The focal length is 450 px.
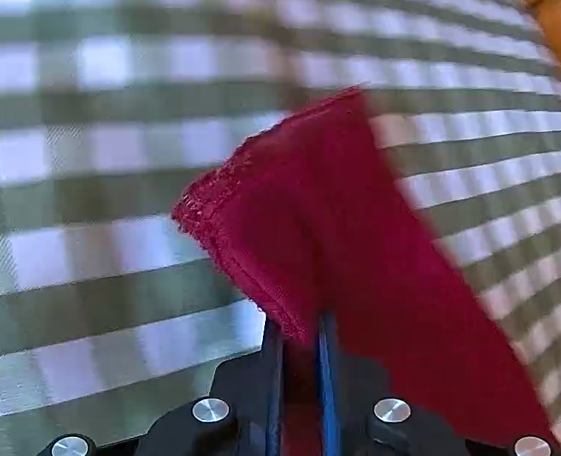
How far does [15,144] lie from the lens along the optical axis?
0.11 m

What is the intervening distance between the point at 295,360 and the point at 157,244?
5.0cm

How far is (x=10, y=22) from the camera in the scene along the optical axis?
0.391ft

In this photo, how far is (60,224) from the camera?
0.11 meters

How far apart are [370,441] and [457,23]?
27.0cm

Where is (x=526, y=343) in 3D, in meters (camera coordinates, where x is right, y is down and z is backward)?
(0.121, 0.058, -0.195)

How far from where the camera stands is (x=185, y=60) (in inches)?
5.86

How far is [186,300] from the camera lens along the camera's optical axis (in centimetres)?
12.5

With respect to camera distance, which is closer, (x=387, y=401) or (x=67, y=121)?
(x=387, y=401)

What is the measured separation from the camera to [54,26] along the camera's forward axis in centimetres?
12.8

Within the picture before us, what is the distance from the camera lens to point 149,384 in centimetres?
11.3

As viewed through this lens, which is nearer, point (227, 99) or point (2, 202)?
point (2, 202)

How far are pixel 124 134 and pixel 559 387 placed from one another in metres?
0.24

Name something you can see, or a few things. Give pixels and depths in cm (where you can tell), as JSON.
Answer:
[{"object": "red garment", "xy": [345, 222]}, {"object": "checked cloth", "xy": [6, 89], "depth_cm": 11.4}]

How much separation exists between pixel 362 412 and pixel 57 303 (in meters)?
0.08

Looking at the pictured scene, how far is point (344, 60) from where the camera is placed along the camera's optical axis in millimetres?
189

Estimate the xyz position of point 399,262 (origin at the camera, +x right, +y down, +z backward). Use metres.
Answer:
(0.043, 0.013, -0.161)

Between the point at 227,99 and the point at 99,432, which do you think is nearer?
the point at 99,432
